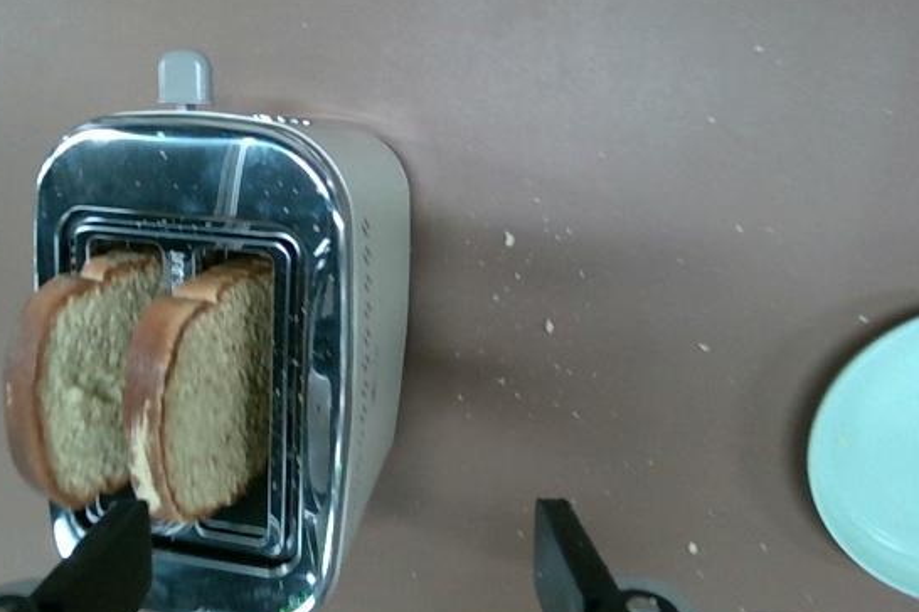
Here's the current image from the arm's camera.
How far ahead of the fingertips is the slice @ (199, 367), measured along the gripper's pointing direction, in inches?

4.1

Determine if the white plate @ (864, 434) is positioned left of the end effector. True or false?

false

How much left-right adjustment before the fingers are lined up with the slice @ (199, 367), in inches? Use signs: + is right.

-2.6

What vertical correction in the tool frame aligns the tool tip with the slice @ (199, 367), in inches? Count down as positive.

-0.5

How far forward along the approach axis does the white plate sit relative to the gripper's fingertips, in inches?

9.6

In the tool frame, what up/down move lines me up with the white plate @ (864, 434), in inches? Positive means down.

2.6

